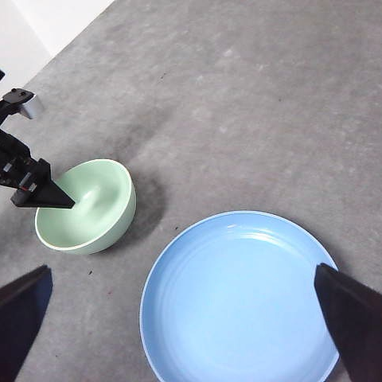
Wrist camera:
Where does the blue plate seen at [240, 298] sit laterally compared with the fingertips?
Answer:
For the fingers to line up with the blue plate seen at [240, 298], the hand should shift 2.3in right.
Approach-axis distance from fingertips to the blue plate seen at [240, 298], please.
Answer:
Projected onto the approach axis, the distance from the fingertips to the blue plate seen at [240, 298] comes to 7.7in.
Along the approach direction, how far is the green bowl seen at [85, 208] past the fingertips?
Answer:
Along where the gripper points, the separation between its tips and the green bowl seen at [85, 208] is 14.4in.
What's the horizontal offset of the green bowl seen at [85, 208] from the tool tip in this view?
Answer:
The left/right gap between the gripper fingers and the green bowl seen at [85, 208] measures 5.5in left.
